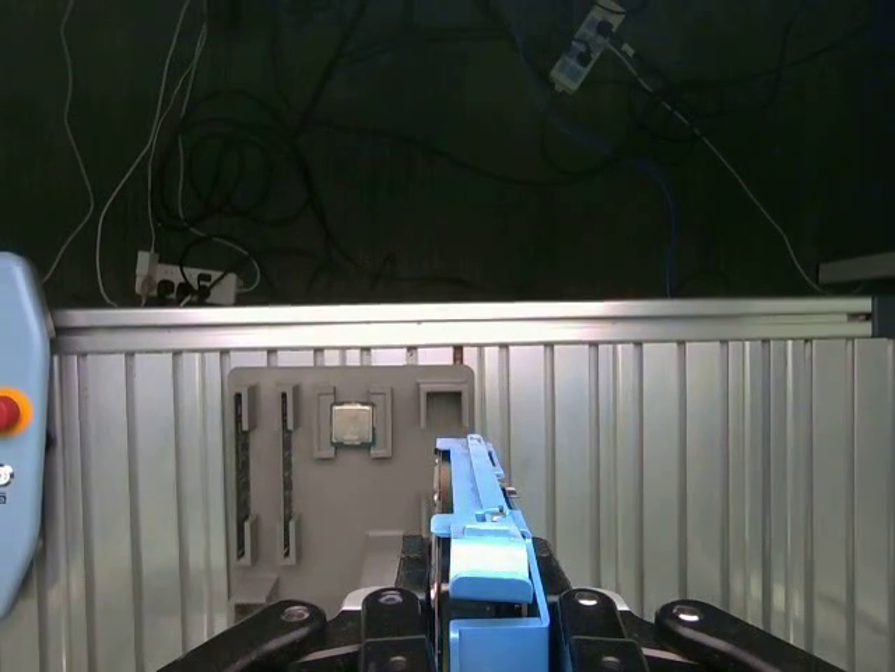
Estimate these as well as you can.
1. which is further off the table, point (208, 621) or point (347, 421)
It's point (347, 421).
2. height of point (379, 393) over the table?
Its height is 19 millimeters.
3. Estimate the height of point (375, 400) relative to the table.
It's 19 millimeters up.
